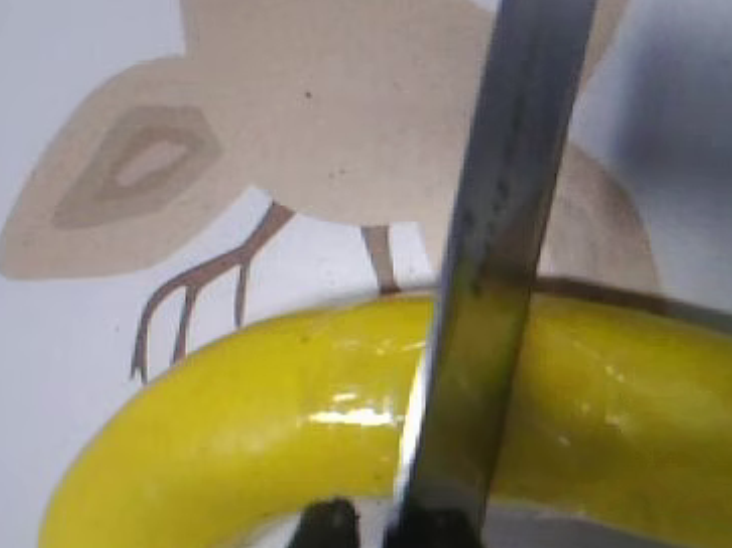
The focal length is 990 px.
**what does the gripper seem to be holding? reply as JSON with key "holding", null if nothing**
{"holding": "flat metal blade"}

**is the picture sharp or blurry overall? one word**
blurry

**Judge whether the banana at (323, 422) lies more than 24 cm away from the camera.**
no

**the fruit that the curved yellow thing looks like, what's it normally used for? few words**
eating as food

